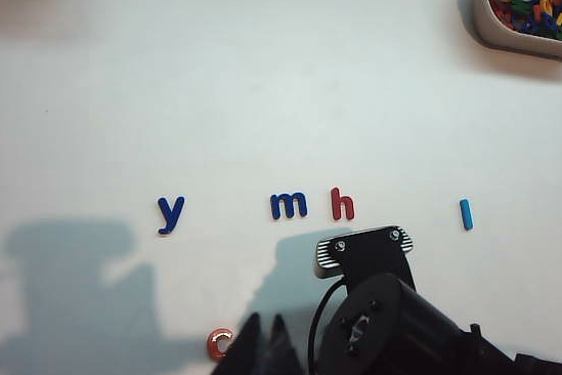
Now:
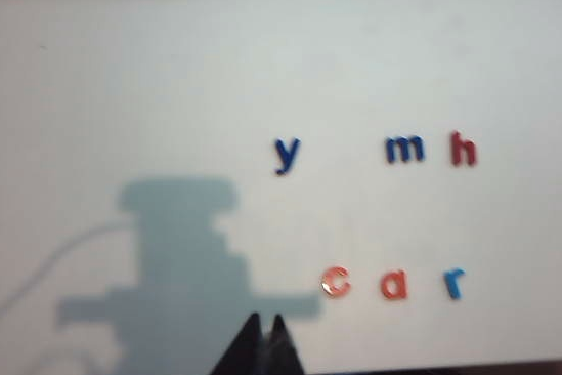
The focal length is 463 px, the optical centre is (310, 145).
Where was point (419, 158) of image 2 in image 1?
[302, 213]
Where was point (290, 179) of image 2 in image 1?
[174, 238]
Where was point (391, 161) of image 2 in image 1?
[276, 217]
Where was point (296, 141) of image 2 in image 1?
[180, 199]
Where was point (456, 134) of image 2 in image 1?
[336, 191]
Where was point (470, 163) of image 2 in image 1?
[348, 217]
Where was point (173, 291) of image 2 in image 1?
[39, 365]
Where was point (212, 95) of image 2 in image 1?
[92, 153]
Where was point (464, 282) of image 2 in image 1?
hidden
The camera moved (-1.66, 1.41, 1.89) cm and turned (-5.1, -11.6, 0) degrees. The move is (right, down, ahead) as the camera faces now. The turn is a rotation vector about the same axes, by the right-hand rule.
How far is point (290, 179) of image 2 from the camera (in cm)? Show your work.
In image 1: (174, 238)
Lens distortion: small
With the camera's turn undone = (174, 238) rotated by (5.1, 11.6, 0) degrees = (273, 193)
Shift in x = 273 − 290 = -17 px
Pixels from centre = 273 − 310 = -37 px
Depth = (focal length × move right − pixels from centre × move ahead) / shift = (463 × (-1.66) − (-37) × 1.89) / (-17) = (-768.58 − (-69.93)) / (-17) = -698.65 / (-17) = 41.1 cm
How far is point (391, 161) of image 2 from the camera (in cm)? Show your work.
In image 1: (276, 217)
Lens distortion: small
With the camera's turn undone = (276, 217) rotated by (5.1, 11.6, 0) degrees = (370, 175)
Shift in x = 370 − 391 = -21 px
Pixels from centre = 370 − 310 = 60 px
Depth = (focal length × move right − pixels from centre × move ahead) / shift = (463 × (-1.66) − 60 × 1.89) / (-21) = (-768.58 − 113.4) / (-21) = -881.98 / (-21) = 42.0 cm
